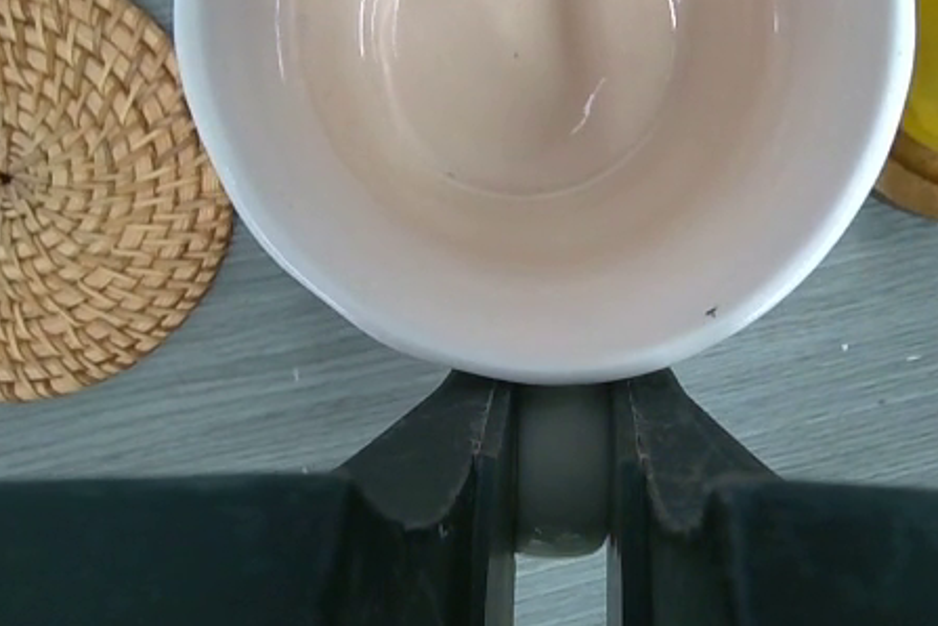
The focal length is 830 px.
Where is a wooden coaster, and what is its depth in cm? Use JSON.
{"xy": [920, 181], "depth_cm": 21.8}
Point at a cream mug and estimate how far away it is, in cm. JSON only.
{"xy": [668, 253], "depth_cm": 11.8}
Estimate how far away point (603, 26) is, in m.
0.132
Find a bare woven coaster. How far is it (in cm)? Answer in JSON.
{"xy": [68, 217], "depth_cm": 19.7}
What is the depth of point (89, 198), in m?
0.198
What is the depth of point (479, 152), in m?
0.131
